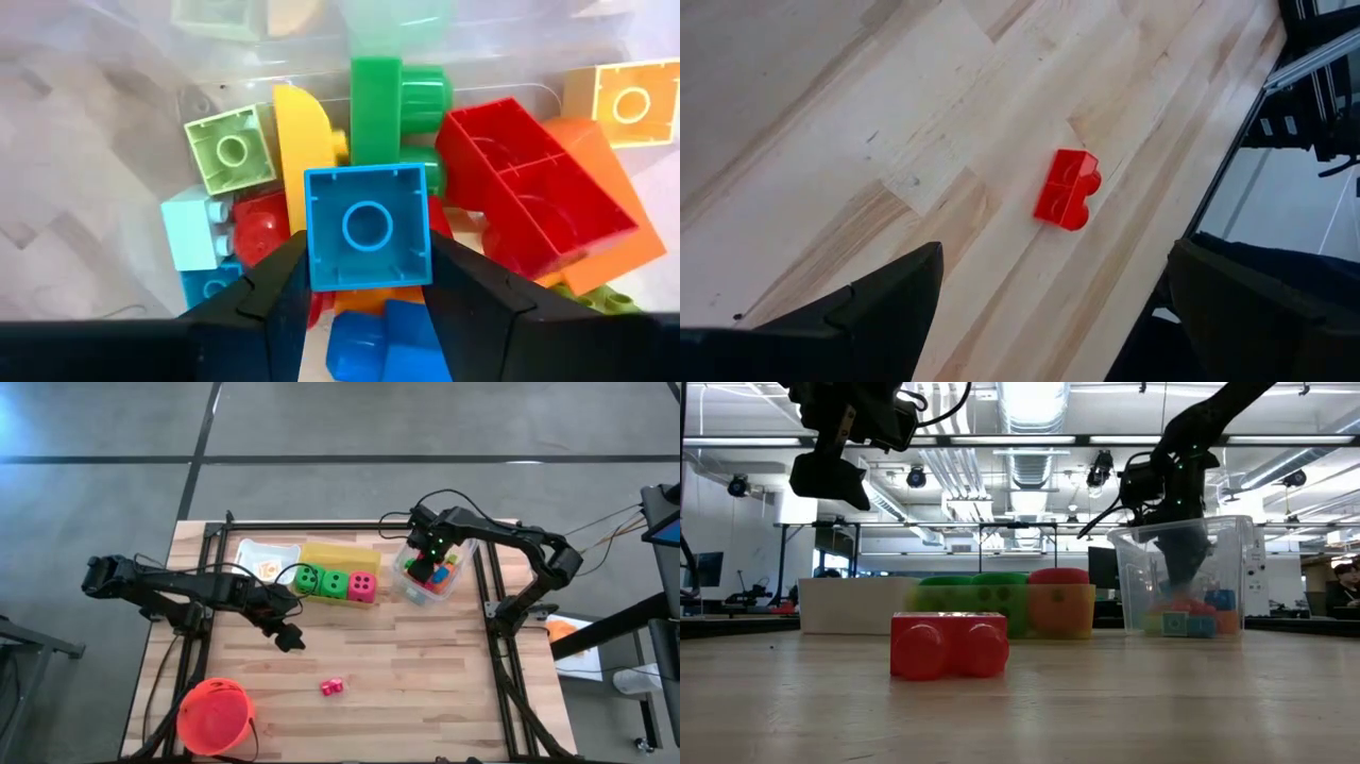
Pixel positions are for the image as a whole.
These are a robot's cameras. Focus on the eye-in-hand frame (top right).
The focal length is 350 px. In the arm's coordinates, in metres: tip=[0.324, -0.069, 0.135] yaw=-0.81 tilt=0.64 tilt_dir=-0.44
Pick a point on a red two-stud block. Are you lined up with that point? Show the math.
Red two-stud block: at (1067, 190)
Where the gripper would land, going straight down: (911, 199)
Error right in the image: about 0.115 m
Error up in the image: about 0.000 m
Image right, in the arm's axes = (cos(yaw), sin(yaw)) = (cos(-0.81), sin(-0.81)) = (0.689, -0.724)
Image up, in the arm's axes = (-sin(yaw), cos(yaw)) = (0.724, 0.689)
Move = error right * image right + error up * image up = 0.115 * (0.689, -0.724) + 0.000 * (0.724, 0.689) = (0.079, -0.083) m
New position = tip + move = (0.324, -0.069) + (0.079, -0.083) = (0.403, -0.152) m
Distance to move = sqrt(0.079^2 + (-0.083)^2) = 0.115 m
Lined up (within 0.02 m)? 0.115 >= 0.02, so no
